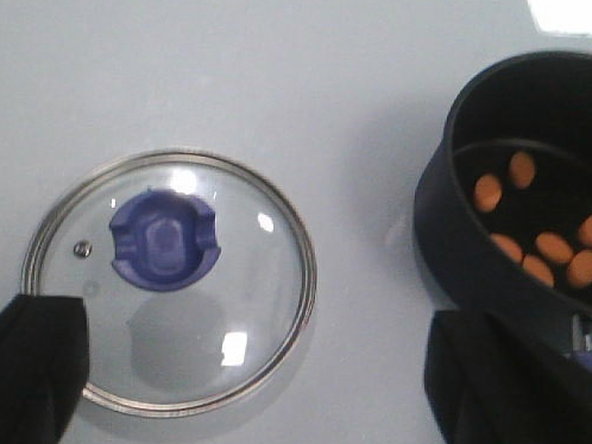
Which object has the greater depth, point column 323, row 184 or point column 200, row 391?
Point column 323, row 184.

Which object has the greater depth, point column 170, row 412 or point column 262, row 92?
Point column 262, row 92.

Which object has the greater depth, point column 168, row 316 or point column 389, row 150?
Point column 389, row 150.

Looking at this photo, what's the depth of point column 46, row 271?
0.344 m.

Measure the straight-line distance from point column 389, row 150 to point column 46, row 271.
0.238 m.

What's the as-the-crow-flies distance from point column 170, row 412 to point column 262, row 92?
0.230 m.

